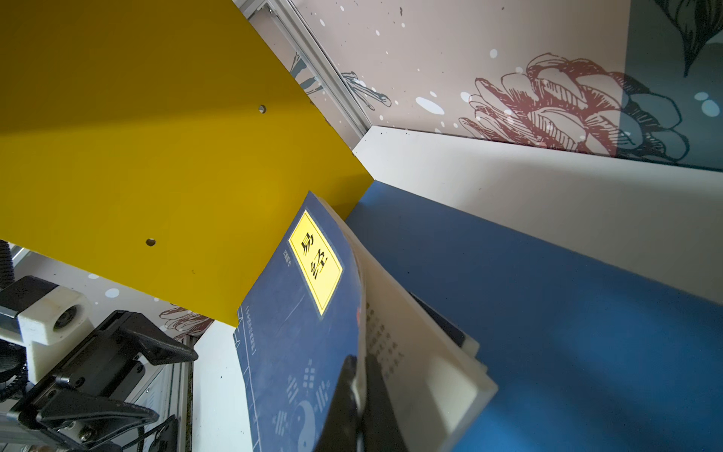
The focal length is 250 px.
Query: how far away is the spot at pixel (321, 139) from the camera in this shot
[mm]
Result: Approx. 239 mm.
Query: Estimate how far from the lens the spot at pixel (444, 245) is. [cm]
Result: Approx. 18.8 cm.
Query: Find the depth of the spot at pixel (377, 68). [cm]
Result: Approx. 51.2 cm.
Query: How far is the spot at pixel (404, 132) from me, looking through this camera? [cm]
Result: Approx. 57.3 cm.
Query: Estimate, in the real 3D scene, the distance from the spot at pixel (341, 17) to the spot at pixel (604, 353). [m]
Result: Approx. 0.567 m.
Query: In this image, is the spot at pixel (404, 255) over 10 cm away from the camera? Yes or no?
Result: Yes.
